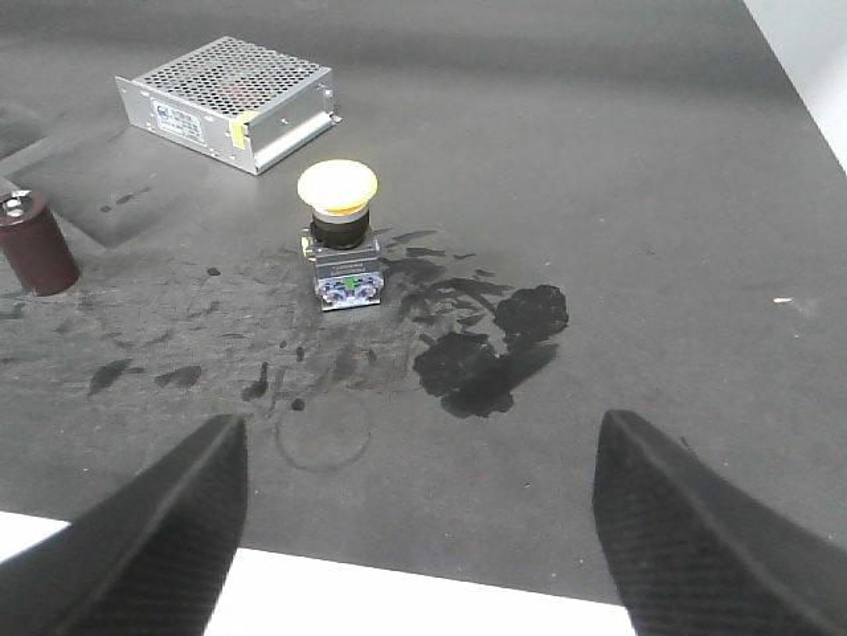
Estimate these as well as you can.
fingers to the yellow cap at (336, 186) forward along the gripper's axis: 215 millimetres
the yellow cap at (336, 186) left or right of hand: Left
